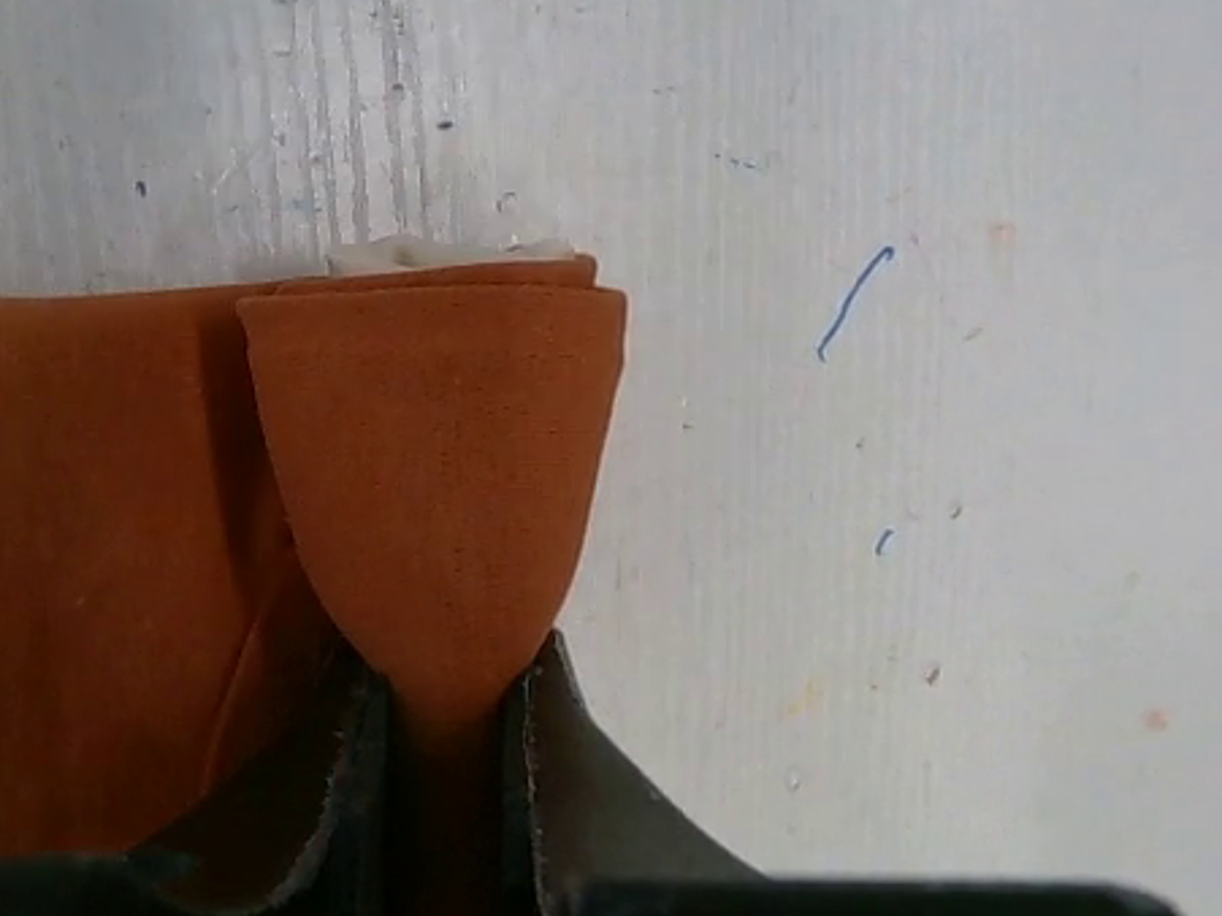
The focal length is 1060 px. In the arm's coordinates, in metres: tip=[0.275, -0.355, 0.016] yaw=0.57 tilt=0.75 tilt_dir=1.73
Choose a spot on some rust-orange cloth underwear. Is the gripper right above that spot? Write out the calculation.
Rust-orange cloth underwear: pixel (23, 546)
Spot straight below the gripper: (450, 625)
Error right in the picture ≈ -0.055 m
Error up in the picture ≈ 0.020 m
Picture right, in the arm's axes = (cos(yaw), sin(yaw)) = (cos(0.57), sin(0.57)) = (0.842, 0.540)
Picture up, in the arm's axes = (-sin(yaw), cos(yaw)) = (-0.540, 0.842)
Move = error right * picture right + error up * picture up = -0.055 * (0.842, 0.540) + 0.020 * (-0.540, 0.842) = (-0.057, -0.013) m
Goal = tip + move = (0.275, -0.355) + (-0.057, -0.013) = (0.218, -0.368) m
Length of the move = sqrt((-0.057)^2 + (-0.013)^2) = 0.058 m
Lined up (within 0.02 m)? 0.058 >= 0.02, so no
